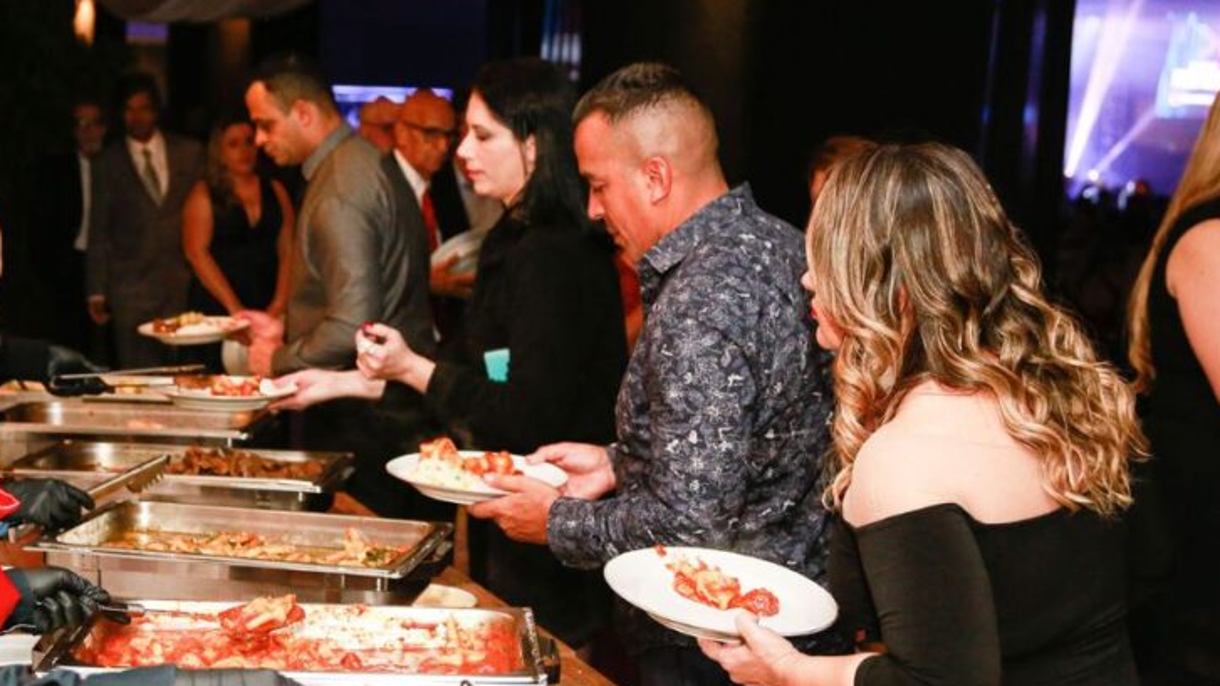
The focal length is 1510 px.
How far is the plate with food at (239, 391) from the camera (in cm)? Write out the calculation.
Edge pixels: (166, 391), (296, 391)
Real span ≈ 31.1 cm
Span in pixels = 296 − 166 = 130 px
Distance = focal length × real span ÷ span in pixels = 1510 × 31.1 ÷ 130 = 361.2 cm
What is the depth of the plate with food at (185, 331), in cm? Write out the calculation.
Edge pixels: (139, 334), (242, 322)
Real span ≈ 29.7 cm
Span in pixels = √((242 − 139)² + (334 − 322)²) = 104 px
Distance = focal length × real span ÷ span in pixels = 1510 × 29.7 ÷ 104 = 431.2 cm
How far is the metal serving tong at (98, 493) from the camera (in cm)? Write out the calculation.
Edge pixels: (8, 537), (170, 463)
Real span ≈ 33.7 cm
Span in pixels = √((170 − 8)² + (537 − 463)²) = 178 px
Distance = focal length × real span ÷ span in pixels = 1510 × 33.7 ÷ 178 = 285.9 cm
